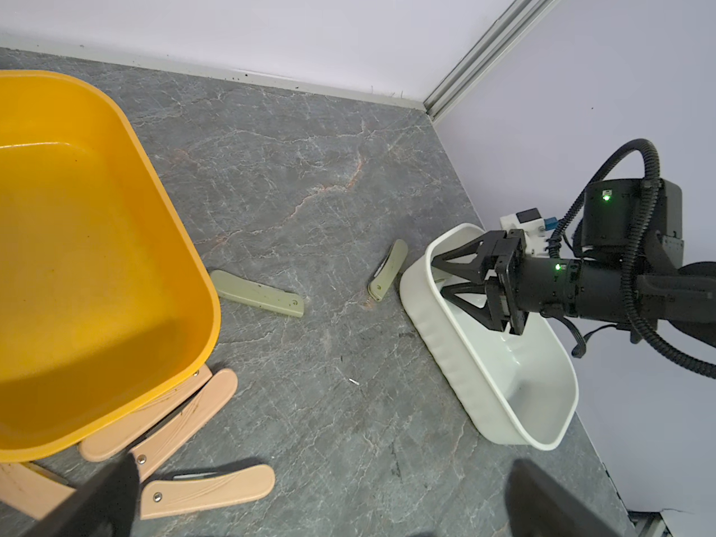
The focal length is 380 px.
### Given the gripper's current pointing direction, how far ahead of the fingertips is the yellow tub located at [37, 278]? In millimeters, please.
approximately 191 mm

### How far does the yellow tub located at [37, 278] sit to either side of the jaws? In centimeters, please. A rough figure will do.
left 21 cm

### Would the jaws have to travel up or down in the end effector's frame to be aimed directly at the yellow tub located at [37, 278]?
down

